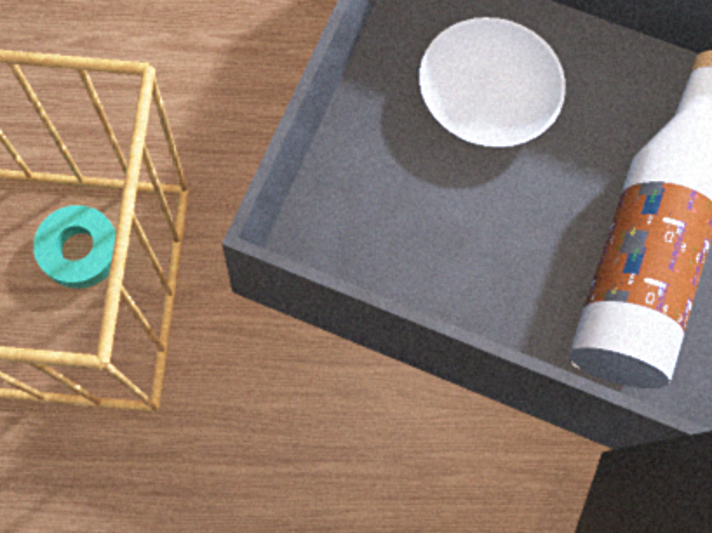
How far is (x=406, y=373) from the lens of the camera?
0.63 metres

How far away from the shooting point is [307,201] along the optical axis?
0.67 m

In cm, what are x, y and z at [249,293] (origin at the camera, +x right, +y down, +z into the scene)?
(-8.9, 2.3, 61.5)

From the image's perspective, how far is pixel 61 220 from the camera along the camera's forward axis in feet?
2.04

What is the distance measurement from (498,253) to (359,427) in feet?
0.65

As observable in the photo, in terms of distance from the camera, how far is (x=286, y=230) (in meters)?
0.65

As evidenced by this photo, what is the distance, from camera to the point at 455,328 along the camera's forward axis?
1.700ft

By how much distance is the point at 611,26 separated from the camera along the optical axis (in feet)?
2.47

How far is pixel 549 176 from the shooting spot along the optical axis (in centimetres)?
69.5

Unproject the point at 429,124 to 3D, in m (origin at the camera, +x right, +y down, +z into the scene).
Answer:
(0.066, -0.130, 0.701)

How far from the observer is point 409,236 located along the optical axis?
0.66 m

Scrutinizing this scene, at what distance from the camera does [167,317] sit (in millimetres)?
615

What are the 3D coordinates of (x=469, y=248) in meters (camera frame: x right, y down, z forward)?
(0.099, -0.015, 0.666)
